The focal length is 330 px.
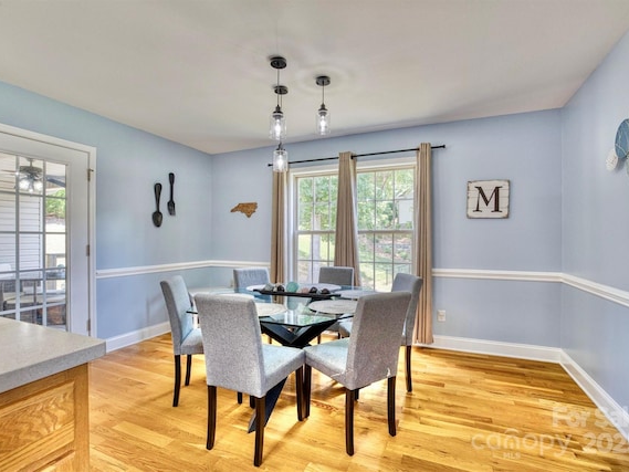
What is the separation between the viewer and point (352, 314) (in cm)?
207

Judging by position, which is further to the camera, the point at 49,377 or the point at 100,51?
the point at 100,51

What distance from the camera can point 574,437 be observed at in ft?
6.57

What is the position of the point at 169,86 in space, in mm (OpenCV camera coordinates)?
(-1180, -1215, 2675)

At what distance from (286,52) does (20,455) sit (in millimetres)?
2285

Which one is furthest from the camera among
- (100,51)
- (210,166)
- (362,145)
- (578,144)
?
(210,166)

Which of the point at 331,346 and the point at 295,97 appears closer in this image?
the point at 331,346

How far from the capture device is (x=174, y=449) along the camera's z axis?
189 cm

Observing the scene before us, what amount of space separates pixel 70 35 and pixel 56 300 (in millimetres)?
2197

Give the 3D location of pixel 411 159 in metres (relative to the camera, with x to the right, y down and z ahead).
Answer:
(1.08, -0.85, 3.66)

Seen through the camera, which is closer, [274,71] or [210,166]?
[274,71]

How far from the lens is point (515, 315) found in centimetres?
329

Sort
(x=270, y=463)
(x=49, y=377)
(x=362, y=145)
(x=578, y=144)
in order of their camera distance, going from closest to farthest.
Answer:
(x=49, y=377)
(x=270, y=463)
(x=578, y=144)
(x=362, y=145)

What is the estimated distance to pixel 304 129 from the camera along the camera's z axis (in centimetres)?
377

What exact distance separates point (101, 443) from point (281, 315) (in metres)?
1.28

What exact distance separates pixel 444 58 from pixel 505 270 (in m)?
2.15

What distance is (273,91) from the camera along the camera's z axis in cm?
275

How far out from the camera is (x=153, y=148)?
12.8 ft

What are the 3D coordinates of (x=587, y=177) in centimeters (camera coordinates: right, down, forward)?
(211, -45, 256)

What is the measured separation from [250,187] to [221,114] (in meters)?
1.38

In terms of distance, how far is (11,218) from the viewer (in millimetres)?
2635

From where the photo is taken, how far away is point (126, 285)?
3592mm

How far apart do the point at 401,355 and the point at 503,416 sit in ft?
4.07
